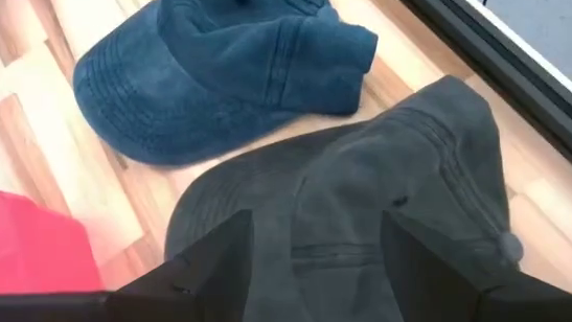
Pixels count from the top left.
Depth-wise, of the spot at pixel [212, 155] and the blue hat at [222, 65], the nearer is the blue hat at [222, 65].
Straight-line distance, the spot at pixel [562, 67] to the blue hat at [222, 65]: 21.2 cm.
Seen from the camera, the spot at pixel [545, 6] lies at a depth of 22.5 cm.
